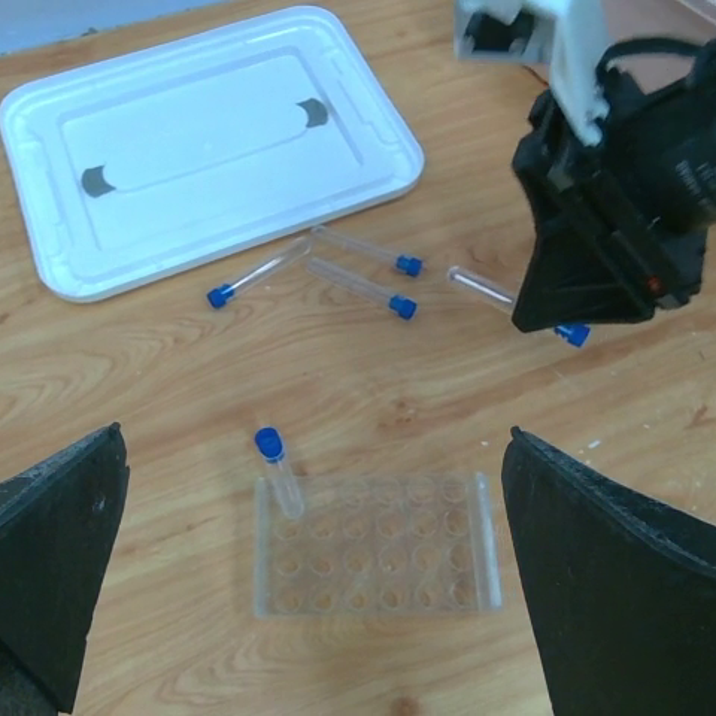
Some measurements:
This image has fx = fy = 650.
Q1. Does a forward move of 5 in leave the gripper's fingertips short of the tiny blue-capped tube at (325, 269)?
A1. Yes

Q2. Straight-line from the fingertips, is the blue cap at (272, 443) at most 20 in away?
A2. Yes

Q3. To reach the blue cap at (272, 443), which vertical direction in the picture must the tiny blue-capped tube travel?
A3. Down

